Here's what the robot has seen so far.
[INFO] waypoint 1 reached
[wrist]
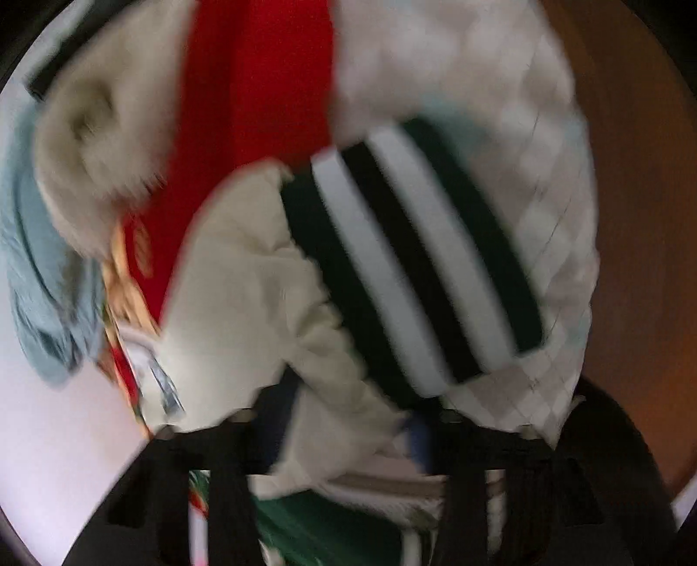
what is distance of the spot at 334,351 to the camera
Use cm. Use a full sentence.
The spot at 334,351 appears at a camera distance of 10.2 centimeters.

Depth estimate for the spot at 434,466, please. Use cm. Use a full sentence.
From where the picture was taken, the spot at 434,466 is about 6.6 centimeters away.

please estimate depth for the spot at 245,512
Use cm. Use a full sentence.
The distance from the camera to the spot at 245,512 is 4.3 centimeters.

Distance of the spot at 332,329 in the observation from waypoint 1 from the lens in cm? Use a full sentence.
The distance between the lens and the spot at 332,329 in the observation from waypoint 1 is 10.2 centimeters.

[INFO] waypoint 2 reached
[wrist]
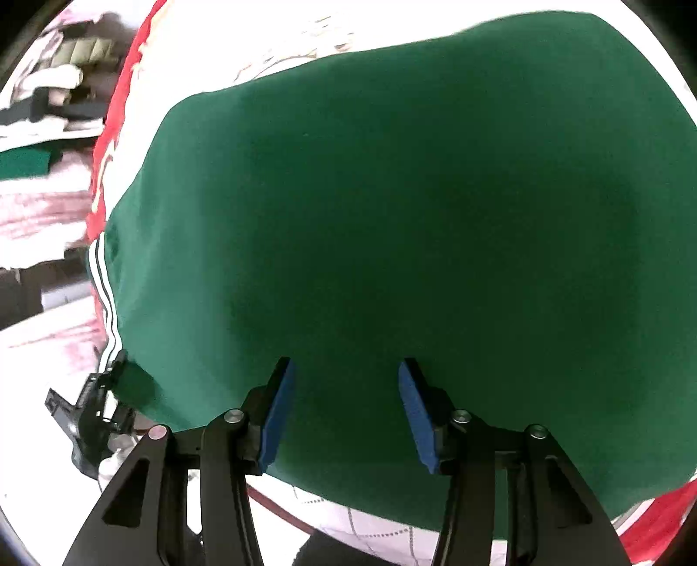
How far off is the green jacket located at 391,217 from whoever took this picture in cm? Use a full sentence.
Relative to the camera, the green jacket located at 391,217 sits at a depth of 12.1 centimeters.

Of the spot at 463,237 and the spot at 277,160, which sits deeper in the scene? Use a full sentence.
Seen from the camera, of the spot at 463,237 and the spot at 277,160 the further one is the spot at 277,160.

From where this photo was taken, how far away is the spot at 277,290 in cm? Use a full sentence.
Looking through the camera, the spot at 277,290 is about 13.6 centimeters away.

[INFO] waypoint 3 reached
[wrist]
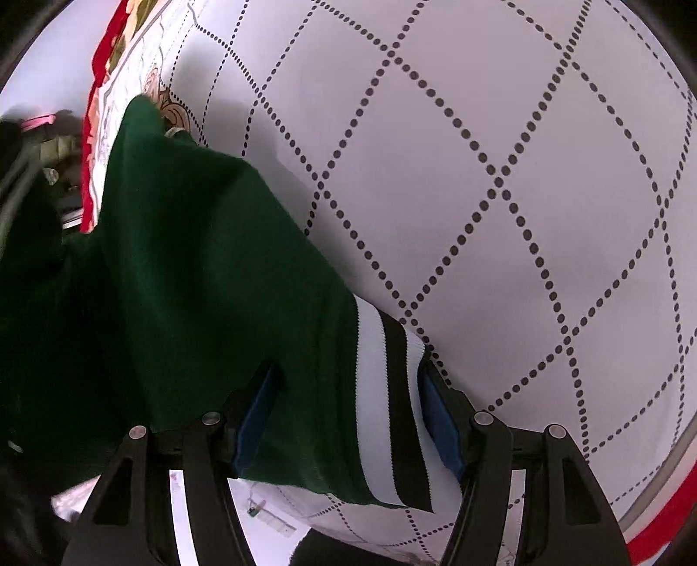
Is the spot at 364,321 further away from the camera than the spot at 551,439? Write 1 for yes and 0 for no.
1

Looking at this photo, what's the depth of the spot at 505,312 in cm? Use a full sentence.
Relative to the camera, the spot at 505,312 sits at a depth of 9.1 centimeters.

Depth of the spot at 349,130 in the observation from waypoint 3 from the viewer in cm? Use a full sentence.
The spot at 349,130 in the observation from waypoint 3 appears at a camera distance of 10.4 centimeters.

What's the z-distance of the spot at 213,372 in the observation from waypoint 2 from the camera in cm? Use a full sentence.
Looking through the camera, the spot at 213,372 in the observation from waypoint 2 is about 15.0 centimeters away.

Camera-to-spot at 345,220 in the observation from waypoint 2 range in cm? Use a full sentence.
The depth of the spot at 345,220 in the observation from waypoint 2 is 12.6 centimeters.

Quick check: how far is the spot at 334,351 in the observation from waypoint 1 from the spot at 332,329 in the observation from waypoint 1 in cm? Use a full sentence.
From the spot at 334,351 in the observation from waypoint 1 to the spot at 332,329 in the observation from waypoint 1 it is 0.9 centimeters.

